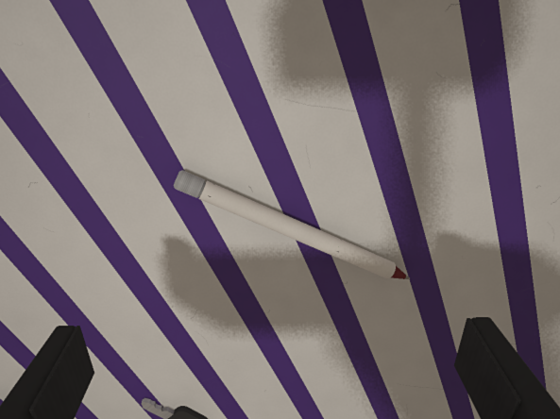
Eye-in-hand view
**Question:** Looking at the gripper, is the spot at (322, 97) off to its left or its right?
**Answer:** Right.

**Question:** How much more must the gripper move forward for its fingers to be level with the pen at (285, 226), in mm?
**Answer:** 57 mm.

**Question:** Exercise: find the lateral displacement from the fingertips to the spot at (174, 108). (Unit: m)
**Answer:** Left by 0.035 m.

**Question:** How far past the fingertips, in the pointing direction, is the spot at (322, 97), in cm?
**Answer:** 6.3 cm.

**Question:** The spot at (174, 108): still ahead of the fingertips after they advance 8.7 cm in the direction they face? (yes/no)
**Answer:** No.

